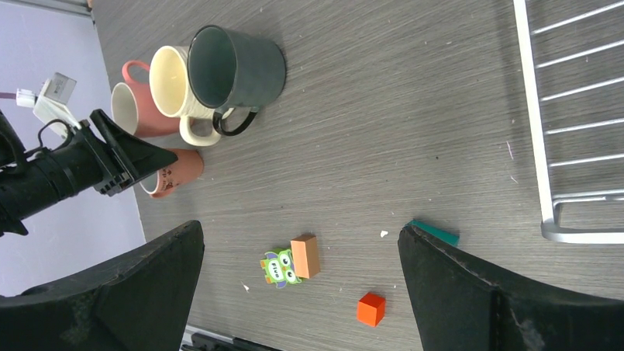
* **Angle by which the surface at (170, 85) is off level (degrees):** 53 degrees
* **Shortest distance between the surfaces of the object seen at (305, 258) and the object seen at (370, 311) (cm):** 7.0 centimetres
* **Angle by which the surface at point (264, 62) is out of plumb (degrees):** 4 degrees
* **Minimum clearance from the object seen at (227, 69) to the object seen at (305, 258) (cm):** 14.6 centimetres
